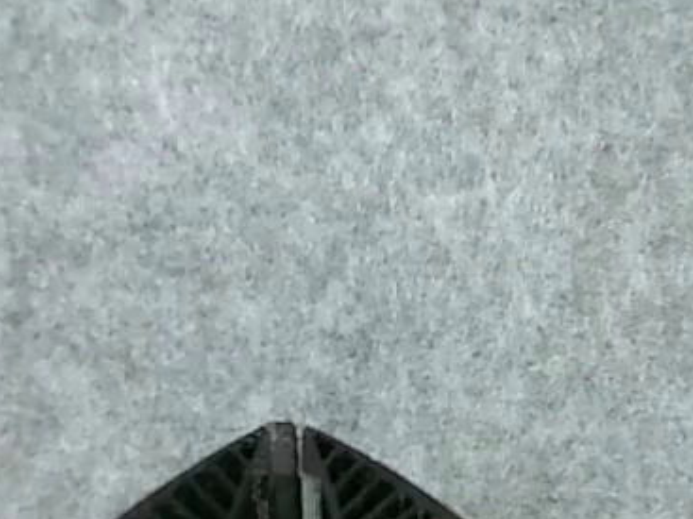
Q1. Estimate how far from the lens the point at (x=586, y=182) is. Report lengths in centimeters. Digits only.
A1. 15.9

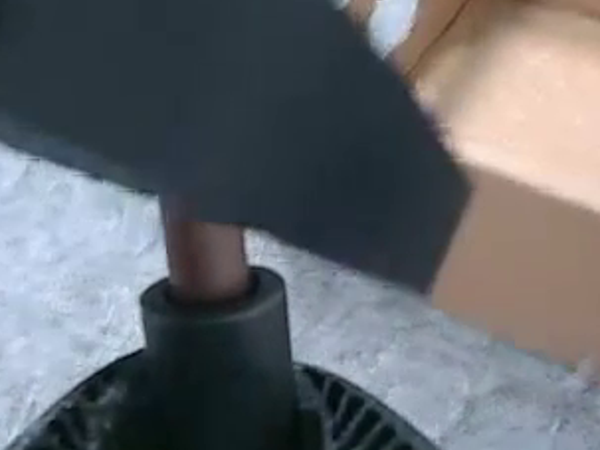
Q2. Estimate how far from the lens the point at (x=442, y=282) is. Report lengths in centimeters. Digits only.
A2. 27.2

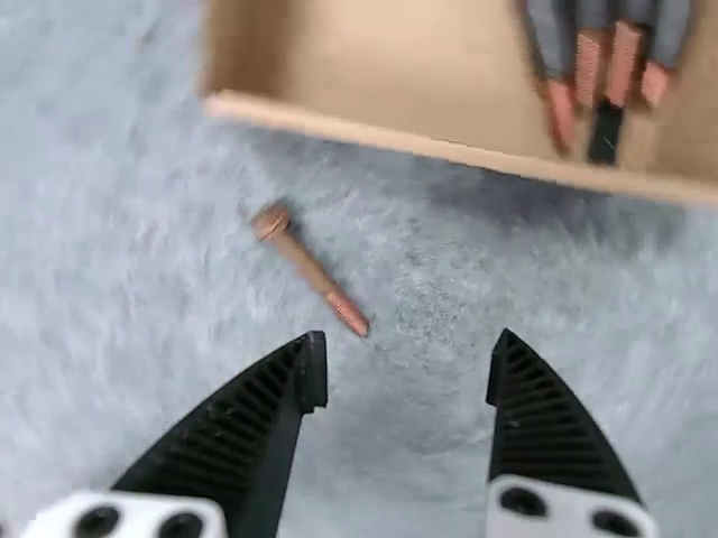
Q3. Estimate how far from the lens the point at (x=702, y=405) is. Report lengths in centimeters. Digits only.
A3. 28.1

